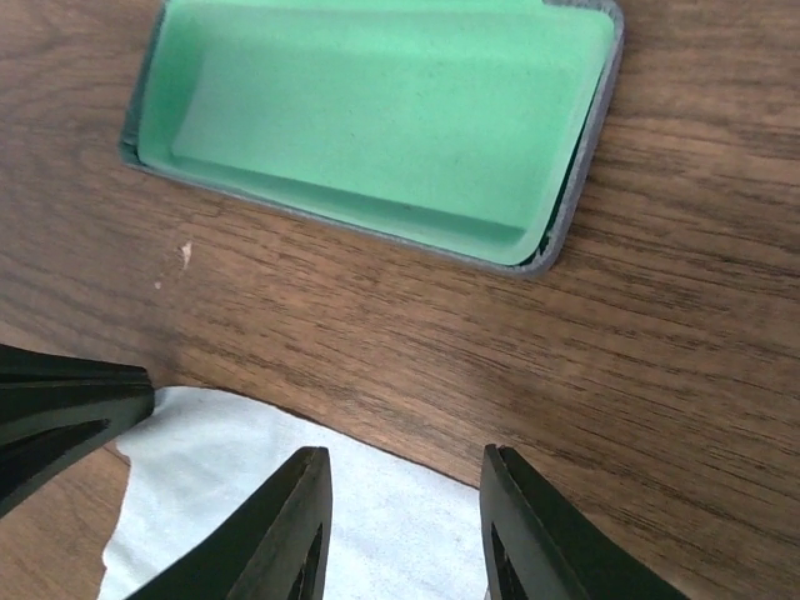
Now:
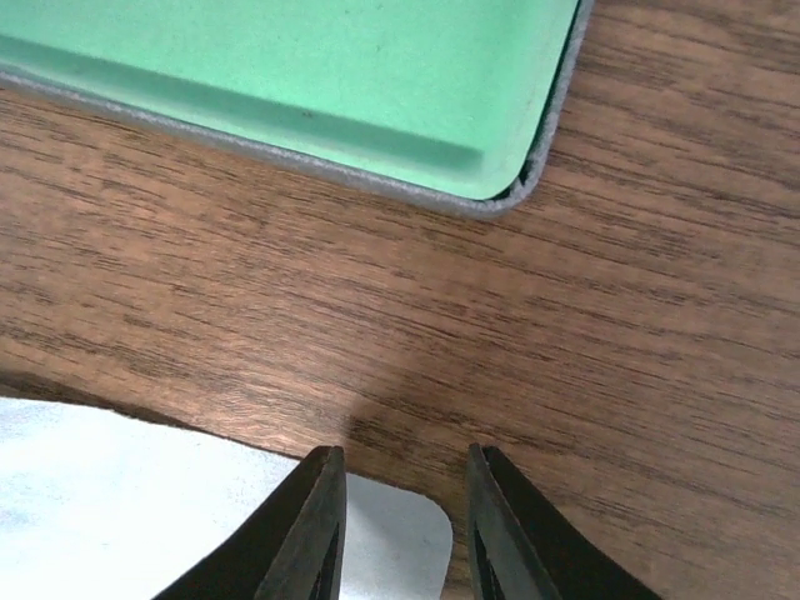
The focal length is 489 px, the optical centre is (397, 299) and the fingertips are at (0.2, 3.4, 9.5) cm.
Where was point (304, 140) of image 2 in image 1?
[399, 226]
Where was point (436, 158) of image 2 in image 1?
[491, 235]
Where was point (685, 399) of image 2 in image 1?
[701, 430]
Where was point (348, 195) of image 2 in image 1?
[433, 262]
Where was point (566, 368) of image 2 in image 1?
[595, 397]
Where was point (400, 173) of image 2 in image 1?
[457, 247]
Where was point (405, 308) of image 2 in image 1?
[471, 344]
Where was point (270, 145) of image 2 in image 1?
[376, 231]
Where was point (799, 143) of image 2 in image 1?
[798, 214]
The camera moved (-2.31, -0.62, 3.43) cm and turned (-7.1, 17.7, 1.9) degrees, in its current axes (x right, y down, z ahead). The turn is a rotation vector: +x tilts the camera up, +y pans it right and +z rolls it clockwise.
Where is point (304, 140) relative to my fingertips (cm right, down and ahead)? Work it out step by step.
In image 1: (399, 226)
Lens distortion: small
Corrected for the turn = (399, 226) rotated by (7.1, -17.7, -1.9) degrees = (237, 159)
Shift in x = 237 - 304 = -67 px
Pixels from centre = 237 - 397 = -160 px
Depth = (focal length * move right - pixels from centre * move ahead) / shift = (489 * (-2.31) - (-160) * 3.43) / (-67) = (-1129.59 - (-548.8)) / (-67) = -580.79 / (-67) = 8.7 cm
Right of the camera = (x - centre x) * depth / focal length = (304 - 397) * 8.7 / 489 = -1.7 cm
Down from the camera = (y - centre y) * depth / focal length = (140 - 299) * 8.7 / 489 = -2.8 cm
From the fingertips = (right, down, depth) - fingertips = (-1.7, -2.8, 8.7) - (0.2, 3.4, 9.5) = (-1.9, -6.2, -0.8) cm
Is that point where the fingertips would close? no
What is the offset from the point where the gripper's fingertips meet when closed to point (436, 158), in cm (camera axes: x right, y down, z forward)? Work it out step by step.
In image 1: (491, 235)
Lens distortion: small
Corrected for the turn = (491, 235) rotated by (7.1, -17.7, -1.9) degrees = (336, 172)
Shift in x = 336 - 436 = -100 px
Pixels from centre = 336 - 397 = -61 px
Depth = (focal length * move right - pixels from centre * move ahead) / shift = (489 * (-2.31) - (-61) * 3.43) / (-100) = (-1129.59 - (-209.23)) / (-100) = -920.36 / (-100) = 9.2 cm
Right of the camera = (x - centre x) * depth / focal length = (436 - 397) * 9.2 / 489 = 0.7 cm
Down from the camera = (y - centre y) * depth / focal length = (158 - 299) * 9.2 / 489 = -2.7 cm
From the fingertips = (right, down, depth) - fingertips = (0.7, -2.7, 9.2) - (0.2, 3.4, 9.5) = (0.5, -6.1, -0.3) cm
Is that point where the fingertips would close? no
